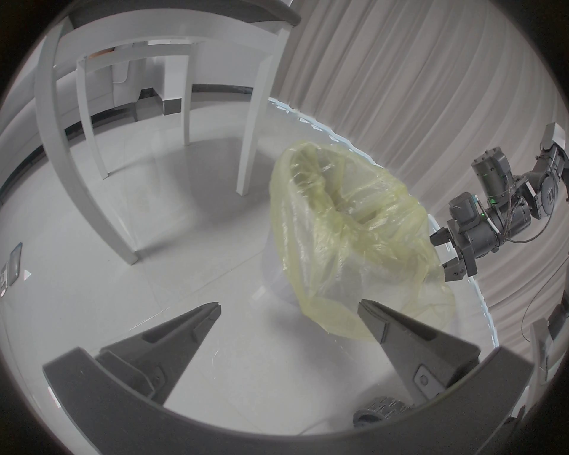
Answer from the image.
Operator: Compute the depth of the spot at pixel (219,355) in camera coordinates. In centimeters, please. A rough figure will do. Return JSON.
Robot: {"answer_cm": 21}
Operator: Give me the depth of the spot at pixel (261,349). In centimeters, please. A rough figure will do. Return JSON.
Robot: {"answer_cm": 24}
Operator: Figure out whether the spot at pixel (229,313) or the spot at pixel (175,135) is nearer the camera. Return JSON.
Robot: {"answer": "spot at pixel (229,313)"}
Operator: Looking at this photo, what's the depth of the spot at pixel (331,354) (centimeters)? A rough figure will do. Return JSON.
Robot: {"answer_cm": 26}
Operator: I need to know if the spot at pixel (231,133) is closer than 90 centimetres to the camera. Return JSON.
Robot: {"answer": true}
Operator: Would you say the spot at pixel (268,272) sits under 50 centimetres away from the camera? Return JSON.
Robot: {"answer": true}
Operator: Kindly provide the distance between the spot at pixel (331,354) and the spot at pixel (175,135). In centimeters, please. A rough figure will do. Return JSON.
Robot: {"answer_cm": 94}
